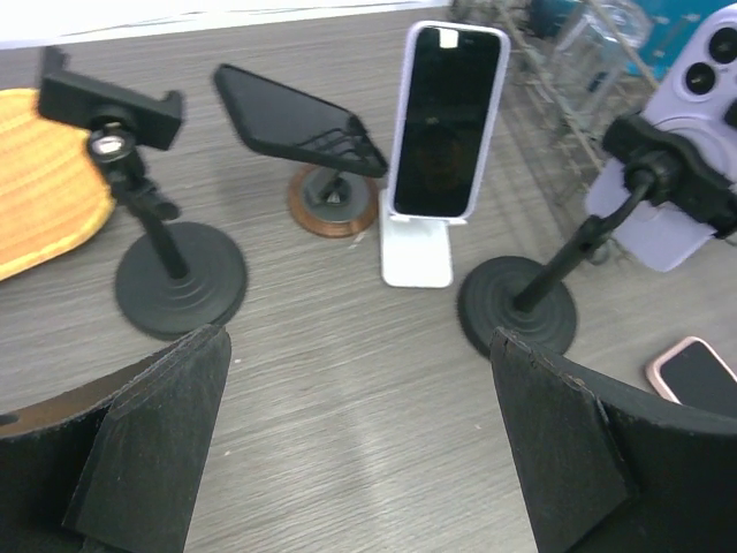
How far back from the lens is the spot at pixel 106,224 in cm? Number only.
Answer: 41.4
How far from the camera would you say the spot at pixel 192,128 is in cm? Number only.
Answer: 47.3
Depth estimate for the spot at pixel 410,168, please. I need it in cm. Number only.
Answer: 36.7
is the spot at pixel 586,439 more distant from the lens than the spot at pixel 590,322
(yes/no)
Answer: no
